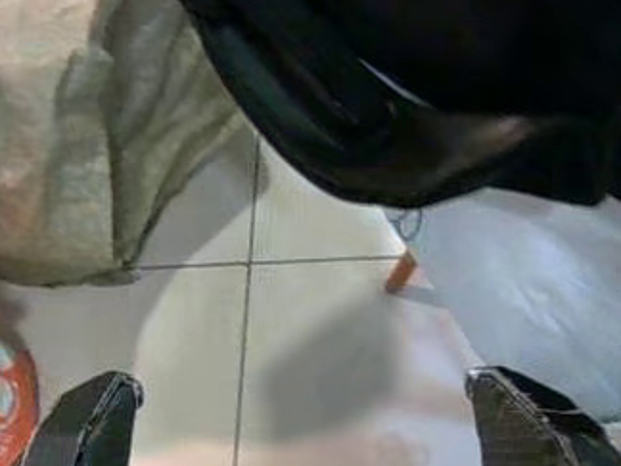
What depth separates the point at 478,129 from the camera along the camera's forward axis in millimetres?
467

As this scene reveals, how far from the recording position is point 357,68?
1.831 feet

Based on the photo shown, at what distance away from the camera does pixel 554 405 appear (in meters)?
0.095

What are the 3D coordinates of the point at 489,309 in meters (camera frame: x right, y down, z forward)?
(0.142, 0.062, 0.636)

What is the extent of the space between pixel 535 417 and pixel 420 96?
0.461 m

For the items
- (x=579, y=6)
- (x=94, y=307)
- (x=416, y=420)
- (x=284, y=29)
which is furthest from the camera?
(x=94, y=307)

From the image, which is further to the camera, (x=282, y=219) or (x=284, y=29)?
(x=282, y=219)

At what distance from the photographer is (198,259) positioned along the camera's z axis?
1.031 m

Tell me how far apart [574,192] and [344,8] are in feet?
0.635

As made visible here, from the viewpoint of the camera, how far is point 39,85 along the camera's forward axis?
733mm

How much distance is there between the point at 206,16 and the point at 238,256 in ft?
1.672

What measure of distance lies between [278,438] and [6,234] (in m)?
0.365

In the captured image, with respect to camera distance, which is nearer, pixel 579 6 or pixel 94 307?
pixel 579 6

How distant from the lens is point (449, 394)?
0.875m

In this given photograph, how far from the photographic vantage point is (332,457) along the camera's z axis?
841 millimetres

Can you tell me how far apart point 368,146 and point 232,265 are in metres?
0.511

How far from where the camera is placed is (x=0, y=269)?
3.259 ft

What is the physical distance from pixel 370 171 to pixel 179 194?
64.1cm

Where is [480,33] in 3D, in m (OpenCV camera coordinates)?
(0.094, -0.111, 0.465)

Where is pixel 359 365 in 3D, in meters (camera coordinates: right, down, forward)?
(0.055, 0.154, 0.908)

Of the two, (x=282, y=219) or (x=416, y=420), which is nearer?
(x=416, y=420)

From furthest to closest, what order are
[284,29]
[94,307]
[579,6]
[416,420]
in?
[94,307]
[416,420]
[284,29]
[579,6]

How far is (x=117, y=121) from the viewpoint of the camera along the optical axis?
0.920m
